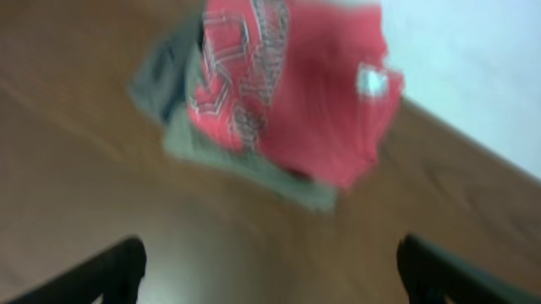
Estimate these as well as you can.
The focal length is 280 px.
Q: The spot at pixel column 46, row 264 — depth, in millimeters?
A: 360 mm
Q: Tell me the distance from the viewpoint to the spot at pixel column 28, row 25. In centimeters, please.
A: 43.3 cm
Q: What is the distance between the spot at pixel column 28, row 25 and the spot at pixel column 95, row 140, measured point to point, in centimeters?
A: 22.1 cm
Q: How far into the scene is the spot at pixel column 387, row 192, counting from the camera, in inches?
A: 19.1 in
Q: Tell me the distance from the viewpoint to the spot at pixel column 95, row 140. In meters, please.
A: 0.411 m
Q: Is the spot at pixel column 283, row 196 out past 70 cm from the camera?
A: Nope
